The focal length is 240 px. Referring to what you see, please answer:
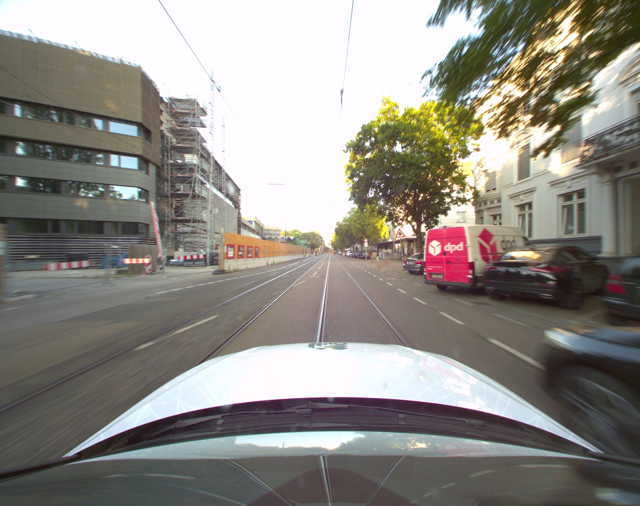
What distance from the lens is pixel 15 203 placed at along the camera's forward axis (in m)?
20.0

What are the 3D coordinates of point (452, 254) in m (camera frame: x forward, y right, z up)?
(8.55, 4.56, -0.10)

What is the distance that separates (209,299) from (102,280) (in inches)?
405

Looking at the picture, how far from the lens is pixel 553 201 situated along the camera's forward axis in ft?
41.4

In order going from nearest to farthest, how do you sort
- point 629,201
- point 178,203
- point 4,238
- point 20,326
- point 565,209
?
point 20,326 → point 4,238 → point 629,201 → point 565,209 → point 178,203

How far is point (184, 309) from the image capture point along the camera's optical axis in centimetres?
627

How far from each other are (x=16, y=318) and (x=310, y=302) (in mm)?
7171

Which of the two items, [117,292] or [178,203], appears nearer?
[117,292]

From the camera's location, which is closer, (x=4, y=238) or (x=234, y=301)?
(x=234, y=301)

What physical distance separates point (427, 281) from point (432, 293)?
0.66 meters

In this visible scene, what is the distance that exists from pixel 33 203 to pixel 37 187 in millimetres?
13854

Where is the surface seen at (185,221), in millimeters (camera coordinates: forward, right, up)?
(29849, -17306, 3710)

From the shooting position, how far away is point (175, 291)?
928cm

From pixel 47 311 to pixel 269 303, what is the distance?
5.98 m

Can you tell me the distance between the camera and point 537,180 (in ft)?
44.7

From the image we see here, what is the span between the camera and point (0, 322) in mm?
5535

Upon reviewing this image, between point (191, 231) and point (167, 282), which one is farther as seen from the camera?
point (191, 231)

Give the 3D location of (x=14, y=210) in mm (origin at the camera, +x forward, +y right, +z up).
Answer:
(19963, -25820, 3338)

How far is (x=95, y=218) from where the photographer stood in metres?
22.1

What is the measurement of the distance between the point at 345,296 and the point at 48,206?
1115 inches

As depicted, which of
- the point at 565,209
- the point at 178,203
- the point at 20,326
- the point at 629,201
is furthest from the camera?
the point at 178,203

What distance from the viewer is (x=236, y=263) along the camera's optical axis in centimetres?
1967

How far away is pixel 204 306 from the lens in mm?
6589
